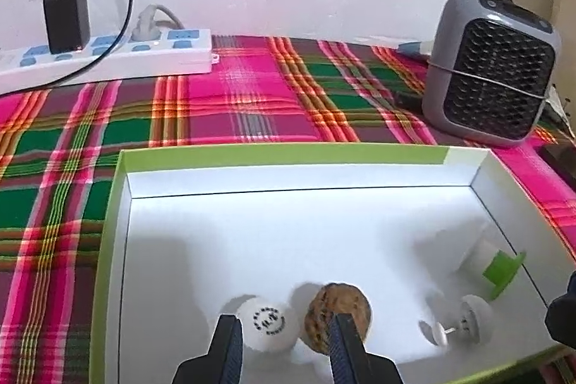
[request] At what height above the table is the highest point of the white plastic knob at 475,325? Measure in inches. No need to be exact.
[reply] 1 inch
